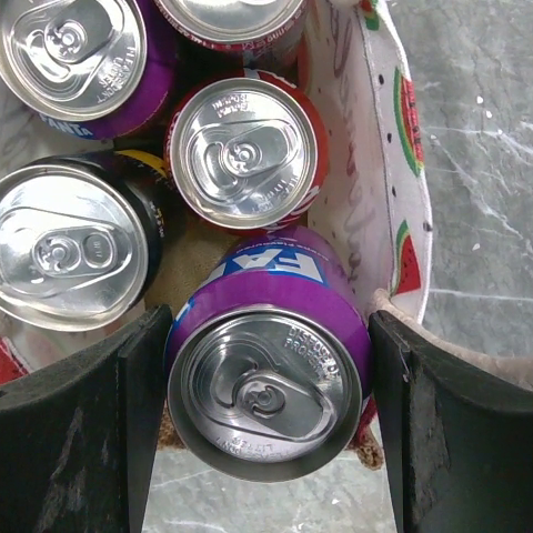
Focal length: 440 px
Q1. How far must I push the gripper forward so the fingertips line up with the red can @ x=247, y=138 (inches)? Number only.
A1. 2.0

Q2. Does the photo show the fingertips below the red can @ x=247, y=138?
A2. yes

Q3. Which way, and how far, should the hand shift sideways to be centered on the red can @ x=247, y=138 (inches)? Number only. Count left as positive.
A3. +0.5

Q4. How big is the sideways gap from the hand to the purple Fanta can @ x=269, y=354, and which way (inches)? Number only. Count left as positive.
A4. +0.1

